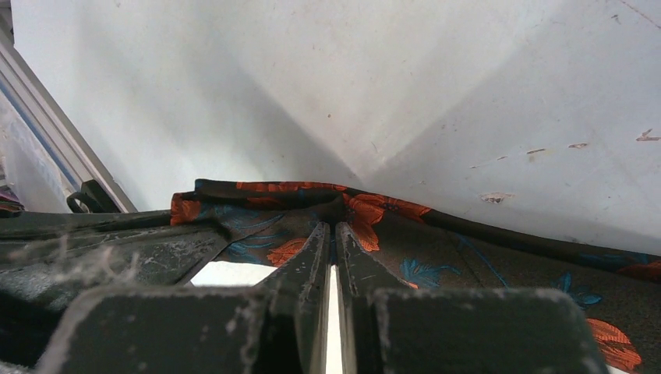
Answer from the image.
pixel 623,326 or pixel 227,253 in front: pixel 623,326
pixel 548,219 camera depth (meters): 0.11
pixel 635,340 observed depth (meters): 0.10
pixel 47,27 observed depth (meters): 0.26
